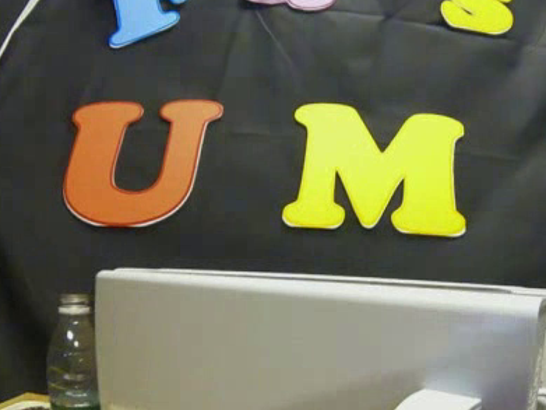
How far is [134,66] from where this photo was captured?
0.894 metres

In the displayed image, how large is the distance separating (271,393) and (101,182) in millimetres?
744

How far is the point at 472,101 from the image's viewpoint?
85.5 cm

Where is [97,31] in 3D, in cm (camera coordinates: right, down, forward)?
(-43.4, -48.1, 92.3)

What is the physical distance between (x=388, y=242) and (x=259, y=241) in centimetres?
22.8

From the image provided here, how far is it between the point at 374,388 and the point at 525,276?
0.722 meters

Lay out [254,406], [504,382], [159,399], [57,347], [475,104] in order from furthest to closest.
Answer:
[475,104], [57,347], [159,399], [254,406], [504,382]

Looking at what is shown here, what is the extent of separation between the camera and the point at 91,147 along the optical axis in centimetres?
82.7

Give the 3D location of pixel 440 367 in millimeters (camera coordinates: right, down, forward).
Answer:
(47, 52, 112)

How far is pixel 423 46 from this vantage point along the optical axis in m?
0.907

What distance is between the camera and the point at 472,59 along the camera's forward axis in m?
0.891

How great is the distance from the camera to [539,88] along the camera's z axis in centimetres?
83.2

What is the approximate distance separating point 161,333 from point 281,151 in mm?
647

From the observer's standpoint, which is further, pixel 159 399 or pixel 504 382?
pixel 159 399

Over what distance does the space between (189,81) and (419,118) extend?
1.524ft

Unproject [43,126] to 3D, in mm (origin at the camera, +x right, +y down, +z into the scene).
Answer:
(-482, -213, 836)

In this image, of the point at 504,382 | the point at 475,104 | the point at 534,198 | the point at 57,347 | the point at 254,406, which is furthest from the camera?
the point at 475,104

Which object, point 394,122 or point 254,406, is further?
point 394,122

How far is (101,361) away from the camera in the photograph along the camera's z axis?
0.275 metres

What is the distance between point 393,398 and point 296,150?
735 mm

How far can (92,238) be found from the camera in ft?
2.539

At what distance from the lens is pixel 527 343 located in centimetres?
10.2

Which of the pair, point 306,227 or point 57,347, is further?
point 306,227
